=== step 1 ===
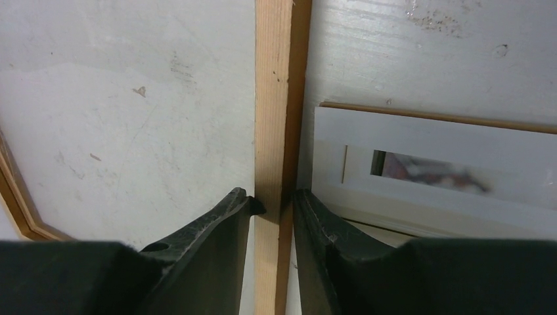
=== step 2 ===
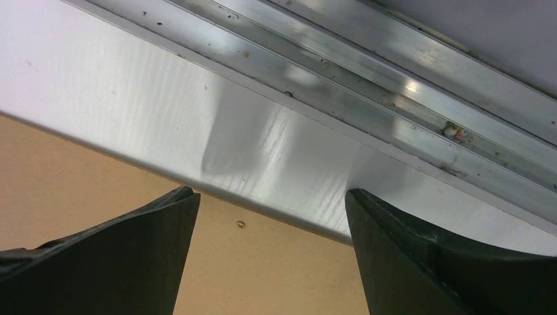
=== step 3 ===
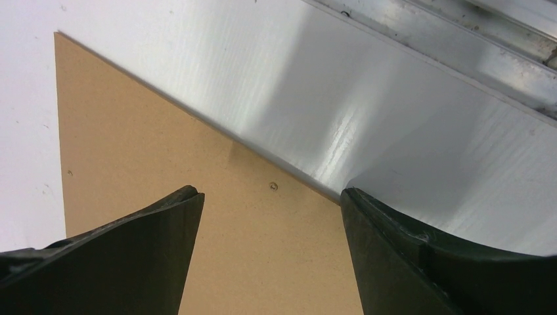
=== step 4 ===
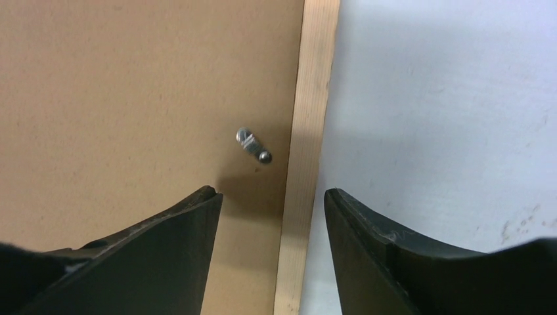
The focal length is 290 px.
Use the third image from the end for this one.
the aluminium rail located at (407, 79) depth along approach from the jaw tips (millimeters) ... 30
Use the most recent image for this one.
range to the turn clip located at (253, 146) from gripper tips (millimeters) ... 27
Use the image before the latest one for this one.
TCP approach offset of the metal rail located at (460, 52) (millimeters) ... 22
